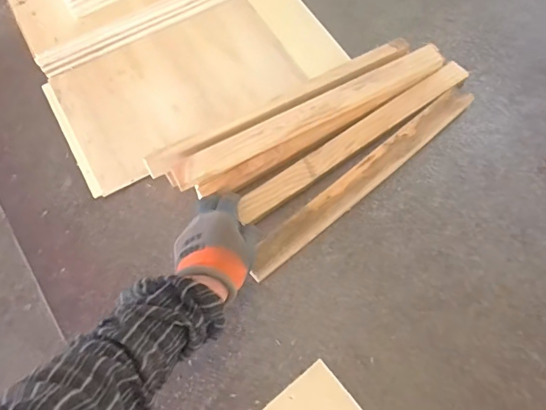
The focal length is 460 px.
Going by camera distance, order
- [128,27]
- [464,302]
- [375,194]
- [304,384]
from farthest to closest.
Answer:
1. [128,27]
2. [375,194]
3. [464,302]
4. [304,384]

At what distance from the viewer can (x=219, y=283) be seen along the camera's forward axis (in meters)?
0.512

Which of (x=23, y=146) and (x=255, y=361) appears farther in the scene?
(x=23, y=146)

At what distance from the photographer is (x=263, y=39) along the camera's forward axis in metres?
0.774

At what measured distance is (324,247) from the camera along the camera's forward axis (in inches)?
25.05

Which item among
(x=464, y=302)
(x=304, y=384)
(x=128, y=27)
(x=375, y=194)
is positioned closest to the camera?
(x=304, y=384)

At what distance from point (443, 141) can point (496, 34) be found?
0.245 metres

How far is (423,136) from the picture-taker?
0.679 m

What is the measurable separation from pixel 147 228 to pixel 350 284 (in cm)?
29.8

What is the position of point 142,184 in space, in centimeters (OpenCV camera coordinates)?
(-19.5, -3.1, 68.1)

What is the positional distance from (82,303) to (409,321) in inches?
17.26

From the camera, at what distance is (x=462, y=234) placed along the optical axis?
642 millimetres

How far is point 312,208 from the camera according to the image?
2.087 ft

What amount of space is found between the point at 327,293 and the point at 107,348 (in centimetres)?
29.9

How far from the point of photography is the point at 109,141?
68.9cm

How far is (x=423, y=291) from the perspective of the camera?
0.608 metres

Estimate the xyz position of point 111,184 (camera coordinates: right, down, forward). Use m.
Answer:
(-0.231, -0.030, 0.654)

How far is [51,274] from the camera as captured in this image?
63.6 centimetres

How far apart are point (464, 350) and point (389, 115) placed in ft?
1.151

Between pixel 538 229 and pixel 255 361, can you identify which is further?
pixel 538 229

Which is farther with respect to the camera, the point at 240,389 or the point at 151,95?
the point at 151,95

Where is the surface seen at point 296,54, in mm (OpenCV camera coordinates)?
(39, -255, 774)

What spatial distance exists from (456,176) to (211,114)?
384 mm
